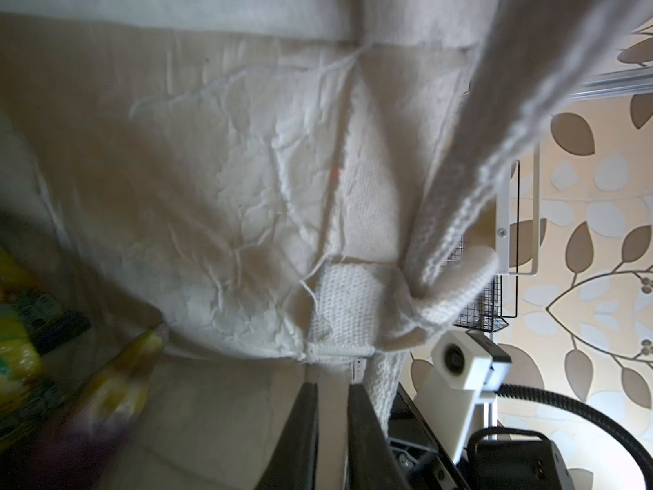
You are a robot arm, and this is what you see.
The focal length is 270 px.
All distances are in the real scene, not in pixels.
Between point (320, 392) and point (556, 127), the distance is 82.5 centimetres.
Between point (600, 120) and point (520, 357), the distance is 55.3 centimetres.
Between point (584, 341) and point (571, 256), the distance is 18.6 centimetres.
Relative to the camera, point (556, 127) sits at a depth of 64.1 centimetres.
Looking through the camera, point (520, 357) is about 65.6 centimetres away.
